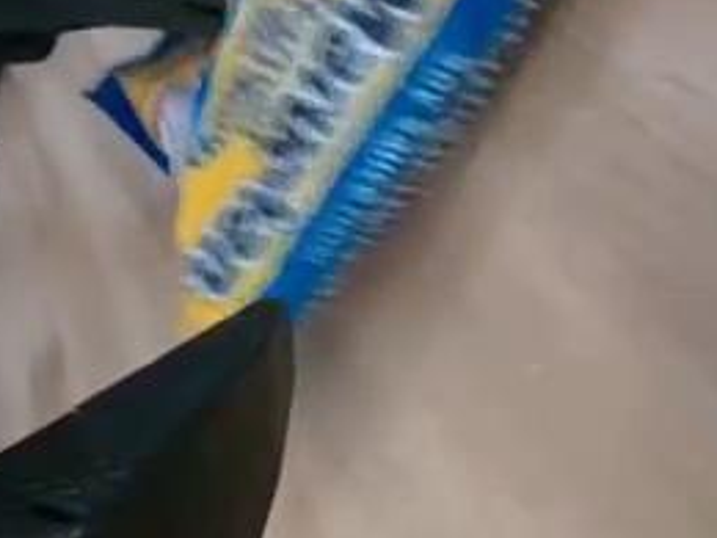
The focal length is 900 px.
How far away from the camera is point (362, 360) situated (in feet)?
0.68

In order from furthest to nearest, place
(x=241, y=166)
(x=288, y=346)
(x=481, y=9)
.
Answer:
(x=241, y=166) > (x=481, y=9) > (x=288, y=346)

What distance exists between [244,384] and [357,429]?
11.9 cm

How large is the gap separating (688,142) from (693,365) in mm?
36

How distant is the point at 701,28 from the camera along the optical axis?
14.1 centimetres

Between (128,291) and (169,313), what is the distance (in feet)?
0.13

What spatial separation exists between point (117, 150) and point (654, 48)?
261 mm

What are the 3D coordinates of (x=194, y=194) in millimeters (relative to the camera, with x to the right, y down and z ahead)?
(-36, -17, 209)

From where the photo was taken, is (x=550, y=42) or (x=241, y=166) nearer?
(x=550, y=42)

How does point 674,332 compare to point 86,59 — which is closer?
point 674,332

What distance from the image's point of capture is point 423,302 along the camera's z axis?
0.19 meters

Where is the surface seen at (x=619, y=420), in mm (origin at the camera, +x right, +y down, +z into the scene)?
(43, 25, 147)

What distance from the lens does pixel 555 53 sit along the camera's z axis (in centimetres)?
16.9

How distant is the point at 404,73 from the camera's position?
0.17 metres

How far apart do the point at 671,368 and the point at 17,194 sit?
0.41 meters

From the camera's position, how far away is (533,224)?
16.9 cm

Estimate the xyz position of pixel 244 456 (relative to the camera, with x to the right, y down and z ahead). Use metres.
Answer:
(-0.011, 0.018, 0.092)

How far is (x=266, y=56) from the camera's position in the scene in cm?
18.8

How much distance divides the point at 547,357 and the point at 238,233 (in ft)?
0.23

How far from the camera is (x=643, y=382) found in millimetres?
144

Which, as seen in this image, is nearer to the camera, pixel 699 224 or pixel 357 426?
pixel 699 224

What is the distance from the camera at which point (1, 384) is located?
44.9 cm

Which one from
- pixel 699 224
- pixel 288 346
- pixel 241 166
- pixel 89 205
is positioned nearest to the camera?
pixel 288 346
